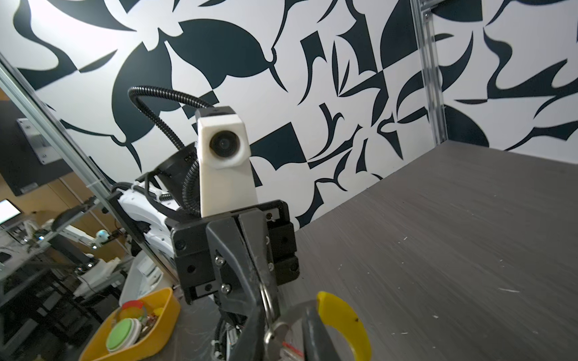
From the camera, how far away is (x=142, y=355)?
54.1 cm

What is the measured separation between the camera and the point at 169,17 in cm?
55.5

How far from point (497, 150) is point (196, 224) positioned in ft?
2.622

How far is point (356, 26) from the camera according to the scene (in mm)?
669

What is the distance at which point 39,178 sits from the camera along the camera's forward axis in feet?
1.925

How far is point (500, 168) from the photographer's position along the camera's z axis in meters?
0.575

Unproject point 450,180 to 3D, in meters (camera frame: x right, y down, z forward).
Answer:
(0.435, 0.001, 0.620)

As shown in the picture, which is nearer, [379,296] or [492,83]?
[379,296]

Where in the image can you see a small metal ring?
(273, 332)

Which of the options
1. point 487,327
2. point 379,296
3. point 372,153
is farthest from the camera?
point 372,153

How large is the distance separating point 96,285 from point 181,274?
3.960ft

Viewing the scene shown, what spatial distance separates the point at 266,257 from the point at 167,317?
617mm

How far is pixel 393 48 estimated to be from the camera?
2.344 ft

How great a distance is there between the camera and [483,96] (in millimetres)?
645

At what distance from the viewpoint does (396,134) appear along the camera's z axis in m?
0.804

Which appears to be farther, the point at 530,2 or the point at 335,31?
the point at 335,31

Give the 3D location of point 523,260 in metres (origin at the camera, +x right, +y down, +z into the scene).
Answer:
(0.396, 0.127, 0.386)

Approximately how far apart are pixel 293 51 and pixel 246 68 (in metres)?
0.139
